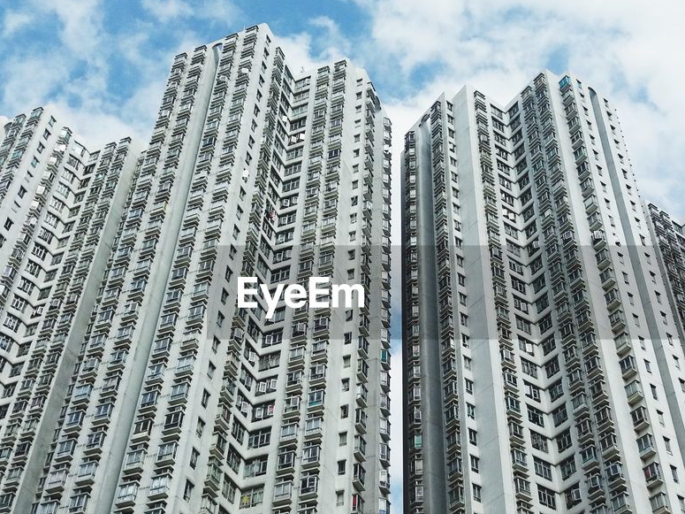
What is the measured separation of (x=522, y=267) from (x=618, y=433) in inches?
715

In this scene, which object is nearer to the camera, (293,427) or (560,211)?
(293,427)

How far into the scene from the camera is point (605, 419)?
55987mm

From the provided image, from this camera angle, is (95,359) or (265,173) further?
(265,173)

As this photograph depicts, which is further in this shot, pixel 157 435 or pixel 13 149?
pixel 13 149

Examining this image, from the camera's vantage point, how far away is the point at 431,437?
60.3m

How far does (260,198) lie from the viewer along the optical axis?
6781 cm

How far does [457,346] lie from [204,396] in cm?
1713

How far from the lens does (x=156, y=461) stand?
49.4m

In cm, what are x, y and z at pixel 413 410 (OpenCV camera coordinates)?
(430, 933, 6299)

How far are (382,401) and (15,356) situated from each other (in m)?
24.2

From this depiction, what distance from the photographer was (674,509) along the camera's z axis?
51.2m

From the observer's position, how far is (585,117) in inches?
3128

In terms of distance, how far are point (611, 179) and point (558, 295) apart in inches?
507

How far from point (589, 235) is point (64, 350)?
33938 mm

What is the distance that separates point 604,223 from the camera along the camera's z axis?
68.6 metres

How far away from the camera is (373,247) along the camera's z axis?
68405 millimetres

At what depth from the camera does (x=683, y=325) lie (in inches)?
2660

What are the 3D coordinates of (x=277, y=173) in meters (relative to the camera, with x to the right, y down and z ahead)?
(-4.50, -5.81, 73.55)

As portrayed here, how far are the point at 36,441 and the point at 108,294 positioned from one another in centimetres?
966

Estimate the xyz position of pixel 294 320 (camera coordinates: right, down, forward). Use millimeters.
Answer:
(-2816, 3770, 61815)
